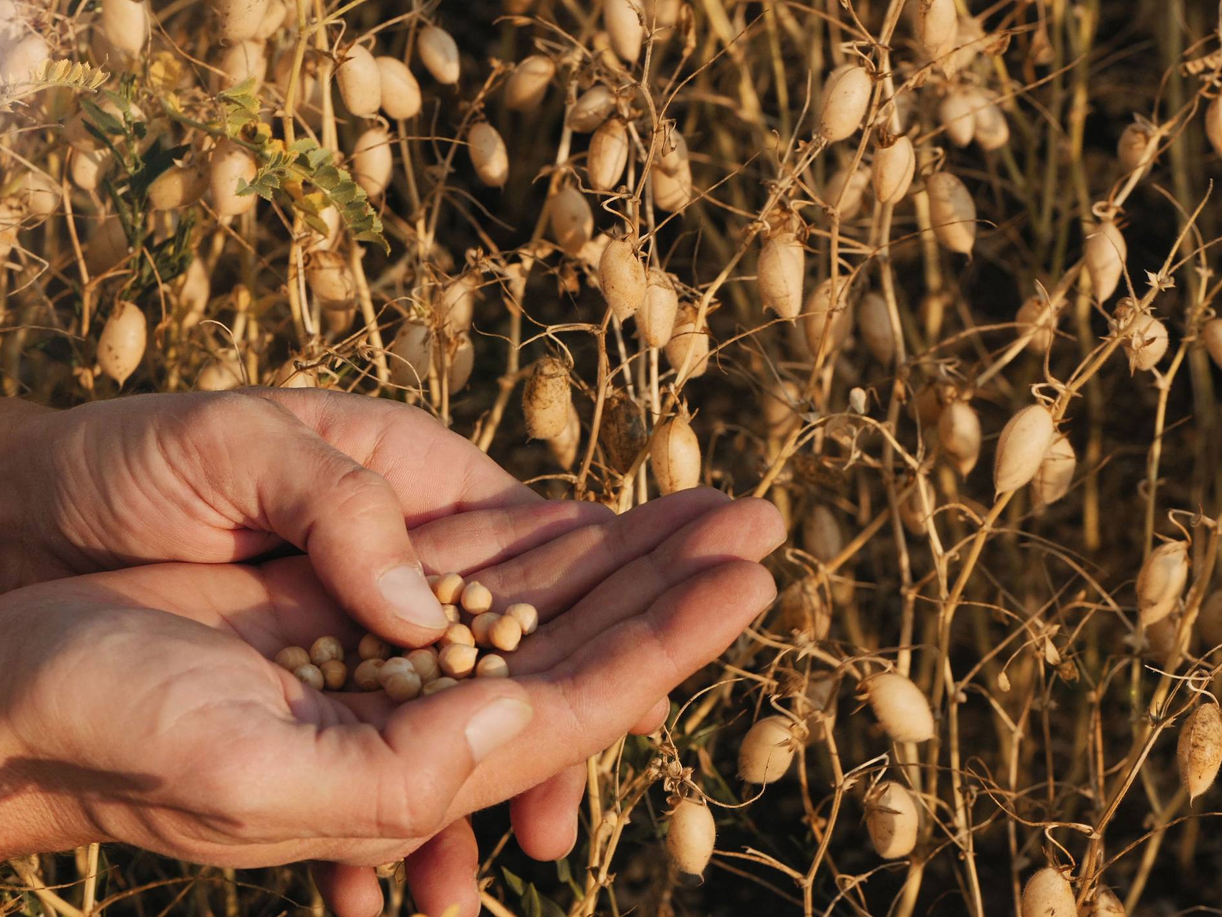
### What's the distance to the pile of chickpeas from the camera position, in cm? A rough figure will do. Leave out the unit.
52

